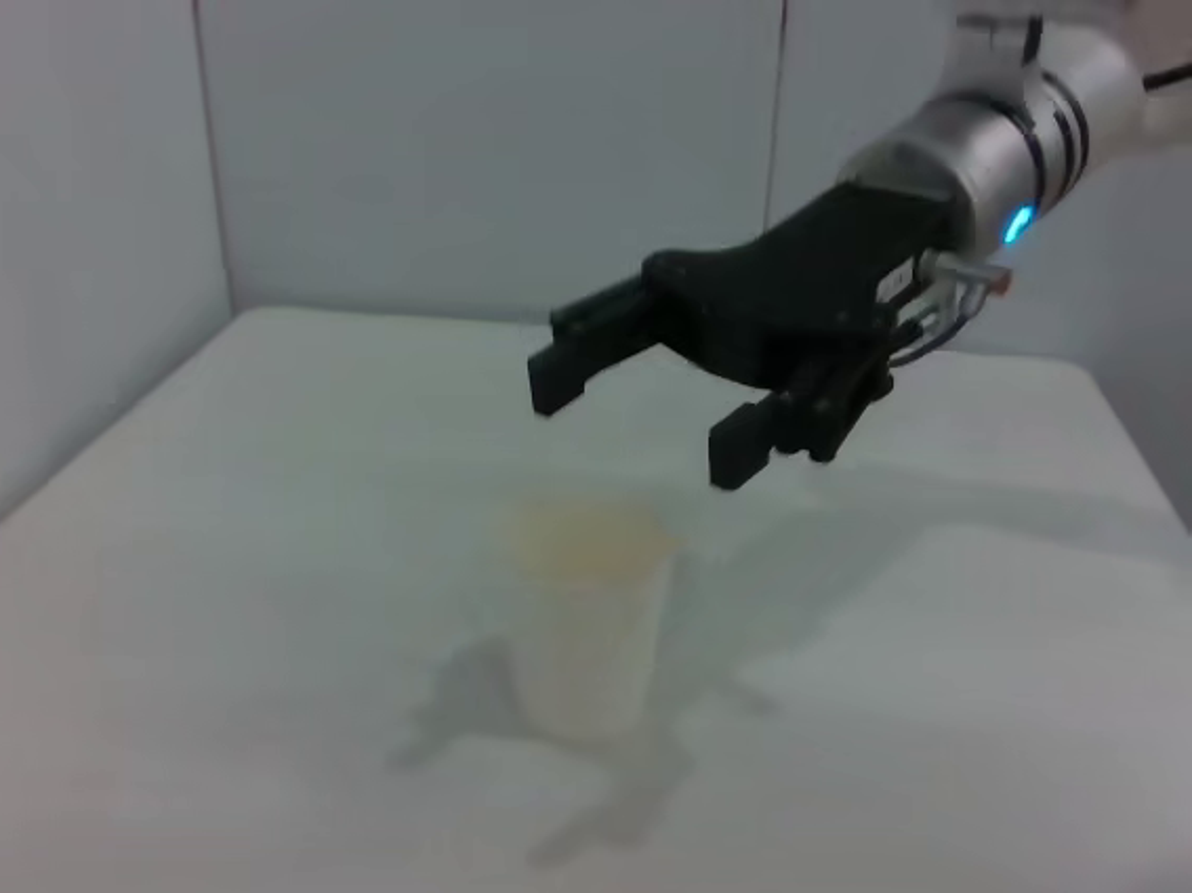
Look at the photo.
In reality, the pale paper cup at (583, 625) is 5.5cm wide.
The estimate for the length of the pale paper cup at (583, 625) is 9.6cm.
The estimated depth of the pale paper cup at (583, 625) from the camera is 46.1cm.
